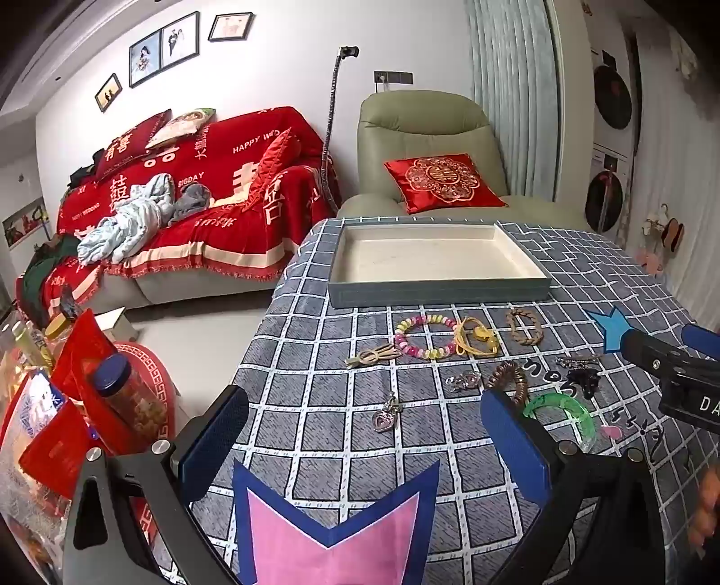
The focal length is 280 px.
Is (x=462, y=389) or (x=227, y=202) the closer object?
(x=462, y=389)

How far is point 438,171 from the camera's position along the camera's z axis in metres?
1.023

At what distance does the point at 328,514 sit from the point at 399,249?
0.395 m

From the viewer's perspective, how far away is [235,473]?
6.64 inches

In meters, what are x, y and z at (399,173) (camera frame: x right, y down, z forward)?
(0.155, -0.580, 1.092)

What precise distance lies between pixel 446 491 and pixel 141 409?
20.08 inches

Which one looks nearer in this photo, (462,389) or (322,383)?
(462,389)

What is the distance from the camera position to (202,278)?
106.3cm

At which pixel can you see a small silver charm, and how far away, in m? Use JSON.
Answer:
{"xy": [464, 380], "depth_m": 0.228}

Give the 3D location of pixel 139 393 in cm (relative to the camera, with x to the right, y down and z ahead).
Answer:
(-39.4, 15.1, 35.3)

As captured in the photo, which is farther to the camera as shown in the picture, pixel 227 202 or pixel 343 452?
pixel 227 202

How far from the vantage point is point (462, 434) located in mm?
190

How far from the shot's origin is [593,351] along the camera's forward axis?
23.6 centimetres

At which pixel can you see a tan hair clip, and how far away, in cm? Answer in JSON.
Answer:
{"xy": [374, 356], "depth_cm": 26.5}

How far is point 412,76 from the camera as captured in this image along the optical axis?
134.4 cm

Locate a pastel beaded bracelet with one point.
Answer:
(425,338)

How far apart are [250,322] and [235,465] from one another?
1118 mm

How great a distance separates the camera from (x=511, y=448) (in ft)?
0.234

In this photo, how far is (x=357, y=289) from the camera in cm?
31.6

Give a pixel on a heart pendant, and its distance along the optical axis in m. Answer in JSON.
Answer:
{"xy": [386, 414], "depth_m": 0.209}

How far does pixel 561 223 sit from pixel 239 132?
1684mm
